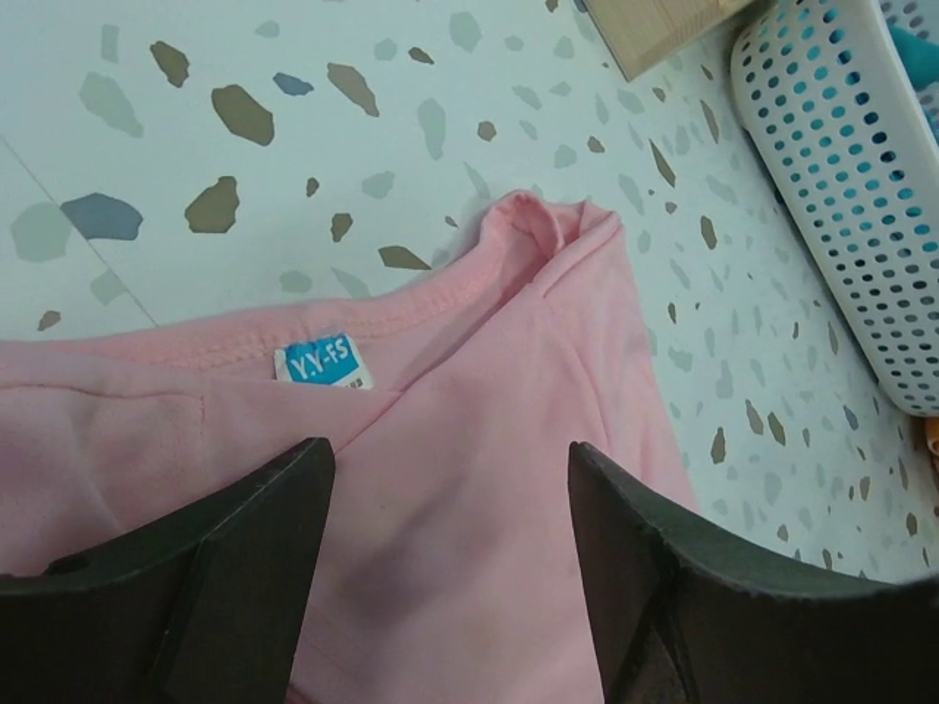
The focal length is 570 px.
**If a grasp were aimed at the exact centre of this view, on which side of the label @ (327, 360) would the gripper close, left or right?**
Right.

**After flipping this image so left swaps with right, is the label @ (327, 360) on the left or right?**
Right.

